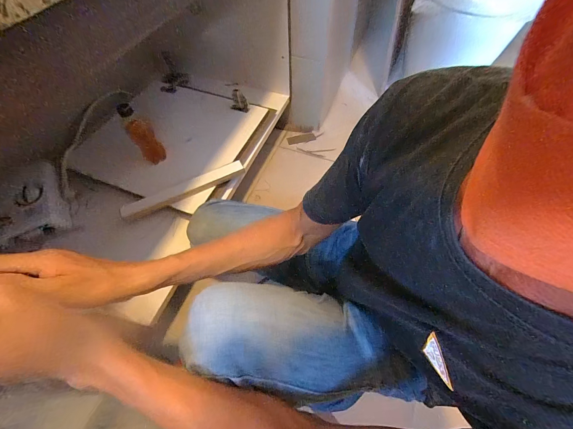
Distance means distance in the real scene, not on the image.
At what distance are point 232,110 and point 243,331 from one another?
0.747 meters

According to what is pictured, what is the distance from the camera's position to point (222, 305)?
0.933 feet

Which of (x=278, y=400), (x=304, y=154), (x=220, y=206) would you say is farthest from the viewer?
(x=304, y=154)

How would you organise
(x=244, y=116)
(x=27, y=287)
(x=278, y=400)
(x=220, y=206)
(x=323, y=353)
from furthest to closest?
1. (x=244, y=116)
2. (x=220, y=206)
3. (x=323, y=353)
4. (x=278, y=400)
5. (x=27, y=287)

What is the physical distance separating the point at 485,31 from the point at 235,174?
1531 millimetres

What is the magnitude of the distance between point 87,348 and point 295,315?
0.200 metres

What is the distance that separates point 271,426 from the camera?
9.59 inches

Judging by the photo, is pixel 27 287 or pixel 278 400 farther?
pixel 278 400

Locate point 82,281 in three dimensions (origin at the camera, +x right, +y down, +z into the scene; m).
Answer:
(-0.204, 0.067, 0.257)

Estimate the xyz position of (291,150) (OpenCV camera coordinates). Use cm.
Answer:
(1.9, -25.7, 100.7)

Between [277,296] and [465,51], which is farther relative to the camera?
[465,51]

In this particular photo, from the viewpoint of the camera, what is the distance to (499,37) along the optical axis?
1302 millimetres

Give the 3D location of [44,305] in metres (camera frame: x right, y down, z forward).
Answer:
(-0.205, 0.077, 0.219)

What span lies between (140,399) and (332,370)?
207 mm

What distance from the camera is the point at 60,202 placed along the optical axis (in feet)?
2.278

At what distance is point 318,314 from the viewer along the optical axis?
33.3cm

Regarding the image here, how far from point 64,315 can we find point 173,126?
701mm

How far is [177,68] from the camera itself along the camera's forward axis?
0.889 metres

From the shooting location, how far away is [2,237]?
0.619 meters

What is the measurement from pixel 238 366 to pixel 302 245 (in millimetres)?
194

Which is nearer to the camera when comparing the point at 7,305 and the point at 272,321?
the point at 7,305

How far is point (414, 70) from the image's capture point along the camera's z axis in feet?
4.339

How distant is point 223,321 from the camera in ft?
0.891
